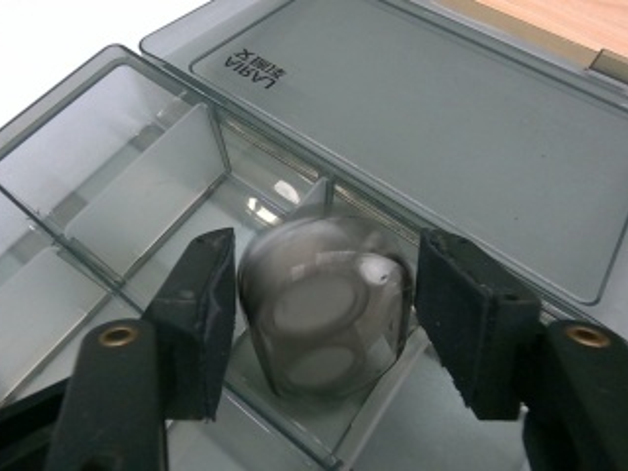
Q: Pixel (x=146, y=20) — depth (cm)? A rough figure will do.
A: Around 22 centimetres
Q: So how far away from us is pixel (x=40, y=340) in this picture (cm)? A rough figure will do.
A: Around 13 centimetres
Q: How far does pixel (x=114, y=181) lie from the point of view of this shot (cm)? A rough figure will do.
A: Around 12 centimetres
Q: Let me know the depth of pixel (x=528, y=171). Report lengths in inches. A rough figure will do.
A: Around 7 inches
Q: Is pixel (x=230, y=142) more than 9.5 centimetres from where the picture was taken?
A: Yes
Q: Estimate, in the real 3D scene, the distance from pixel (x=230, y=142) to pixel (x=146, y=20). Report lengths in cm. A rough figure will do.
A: Around 11 centimetres
